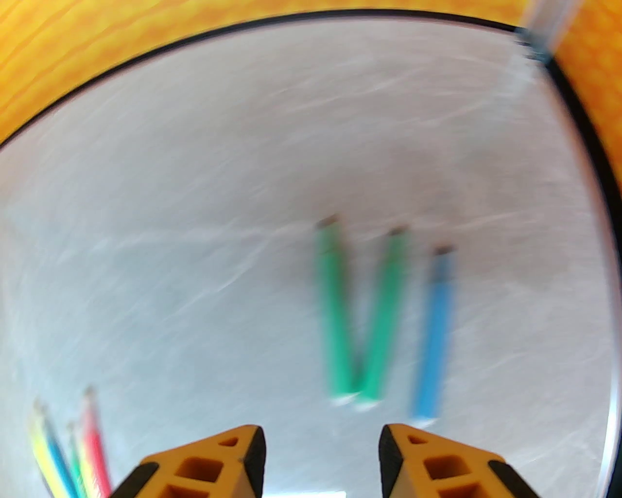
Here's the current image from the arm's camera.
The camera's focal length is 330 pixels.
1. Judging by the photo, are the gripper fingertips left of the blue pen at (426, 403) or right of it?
Left.
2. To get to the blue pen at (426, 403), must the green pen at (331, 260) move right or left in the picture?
Right.
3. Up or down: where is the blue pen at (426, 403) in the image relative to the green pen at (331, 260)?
Down.
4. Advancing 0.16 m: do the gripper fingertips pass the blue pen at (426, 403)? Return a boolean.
True
